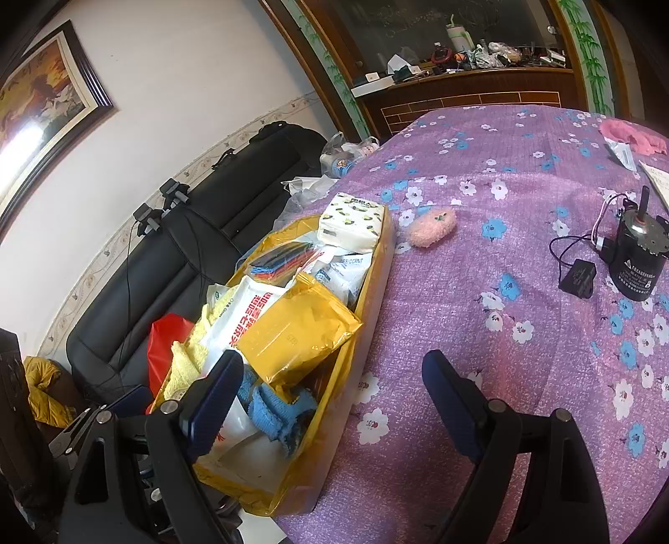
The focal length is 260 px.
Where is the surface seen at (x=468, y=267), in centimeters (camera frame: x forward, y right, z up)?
(21.6, 12.5, 1.3)

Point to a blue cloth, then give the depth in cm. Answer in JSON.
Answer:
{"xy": [272, 406], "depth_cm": 14.7}

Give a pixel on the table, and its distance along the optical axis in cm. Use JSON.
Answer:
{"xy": [522, 209], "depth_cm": 22.5}

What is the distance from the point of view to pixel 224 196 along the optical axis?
1105mm

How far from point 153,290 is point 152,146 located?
0.77 m

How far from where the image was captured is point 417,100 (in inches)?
40.49

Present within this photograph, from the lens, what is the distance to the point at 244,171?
1.16 meters

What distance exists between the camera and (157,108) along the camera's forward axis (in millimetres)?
896

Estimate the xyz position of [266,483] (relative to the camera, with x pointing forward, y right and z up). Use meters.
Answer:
(0.142, -0.050, -0.149)

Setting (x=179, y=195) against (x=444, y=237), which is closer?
(x=444, y=237)

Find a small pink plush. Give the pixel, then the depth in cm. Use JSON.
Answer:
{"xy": [432, 228], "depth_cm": 23.7}

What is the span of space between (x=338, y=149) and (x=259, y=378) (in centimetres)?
129.2

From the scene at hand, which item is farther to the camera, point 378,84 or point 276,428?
point 378,84

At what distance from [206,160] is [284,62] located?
0.97 metres

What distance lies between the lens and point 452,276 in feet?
0.72

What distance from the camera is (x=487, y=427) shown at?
62 millimetres

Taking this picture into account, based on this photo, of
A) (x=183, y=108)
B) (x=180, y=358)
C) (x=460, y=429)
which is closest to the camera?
(x=460, y=429)

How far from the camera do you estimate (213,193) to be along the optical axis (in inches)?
42.56

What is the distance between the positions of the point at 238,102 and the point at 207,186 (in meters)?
0.65

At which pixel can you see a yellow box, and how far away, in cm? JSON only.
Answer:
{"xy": [371, 293], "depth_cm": 20.0}

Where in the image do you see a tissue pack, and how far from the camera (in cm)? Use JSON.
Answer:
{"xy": [353, 221], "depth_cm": 22.8}

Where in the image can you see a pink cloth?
(635, 136)

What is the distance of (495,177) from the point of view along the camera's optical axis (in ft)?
0.83
